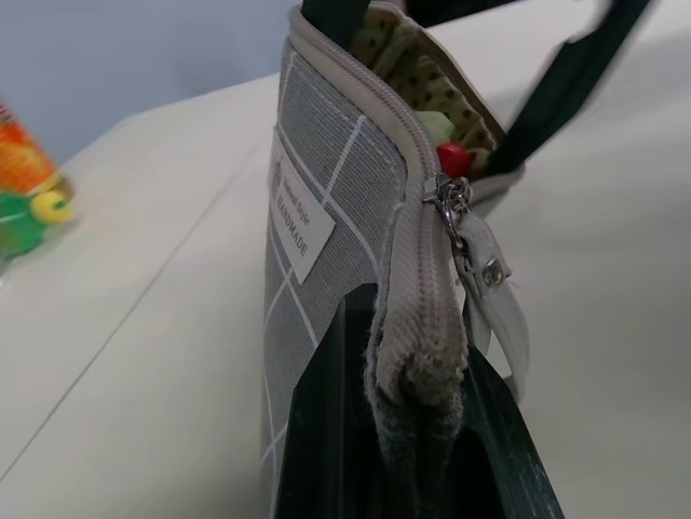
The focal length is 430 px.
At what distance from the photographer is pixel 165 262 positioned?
0.305 metres

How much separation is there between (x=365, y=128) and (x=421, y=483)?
7.8cm

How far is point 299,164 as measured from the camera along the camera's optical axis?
0.137m

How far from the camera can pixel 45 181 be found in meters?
0.450

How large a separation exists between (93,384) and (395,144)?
221 mm

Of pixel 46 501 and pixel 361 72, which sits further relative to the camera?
pixel 46 501

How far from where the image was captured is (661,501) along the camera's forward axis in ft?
0.352

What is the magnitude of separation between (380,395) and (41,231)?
0.450 metres

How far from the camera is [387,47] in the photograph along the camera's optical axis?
0.177 meters

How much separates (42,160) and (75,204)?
0.055 meters

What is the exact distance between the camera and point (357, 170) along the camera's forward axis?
0.351ft

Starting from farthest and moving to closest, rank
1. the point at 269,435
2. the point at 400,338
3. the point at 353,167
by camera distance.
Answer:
the point at 269,435 > the point at 353,167 > the point at 400,338

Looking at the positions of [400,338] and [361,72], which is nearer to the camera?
[400,338]

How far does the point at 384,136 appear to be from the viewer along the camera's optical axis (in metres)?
0.098

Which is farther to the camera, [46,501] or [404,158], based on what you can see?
[46,501]

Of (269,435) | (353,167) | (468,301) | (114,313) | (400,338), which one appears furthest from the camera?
(114,313)

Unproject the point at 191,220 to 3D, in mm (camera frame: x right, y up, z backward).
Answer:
(-124, 33, -343)

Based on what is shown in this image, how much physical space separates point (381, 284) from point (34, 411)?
248 mm

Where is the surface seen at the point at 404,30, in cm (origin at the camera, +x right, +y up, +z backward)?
(2.4, 9.4, -17.2)

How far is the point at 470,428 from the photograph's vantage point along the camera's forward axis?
0.197ft

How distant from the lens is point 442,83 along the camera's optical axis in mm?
174

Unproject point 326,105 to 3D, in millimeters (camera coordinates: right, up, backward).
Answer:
(-5, 43, -118)
